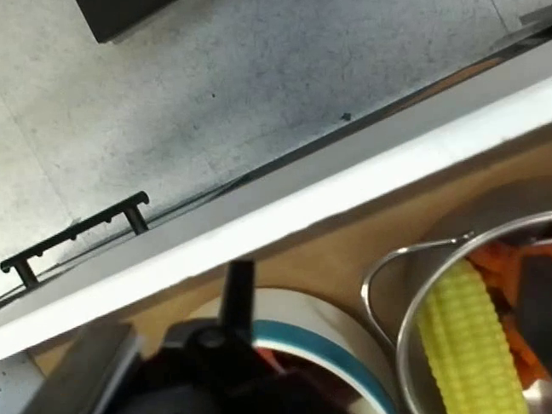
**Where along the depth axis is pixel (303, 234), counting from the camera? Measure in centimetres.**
About 28.3 centimetres

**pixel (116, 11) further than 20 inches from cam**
Yes

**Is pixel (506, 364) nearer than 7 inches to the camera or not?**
No

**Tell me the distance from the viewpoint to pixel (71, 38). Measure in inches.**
About 32.5 inches

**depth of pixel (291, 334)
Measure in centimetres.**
About 24.1 centimetres

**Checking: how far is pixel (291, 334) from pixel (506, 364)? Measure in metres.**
About 0.086 metres

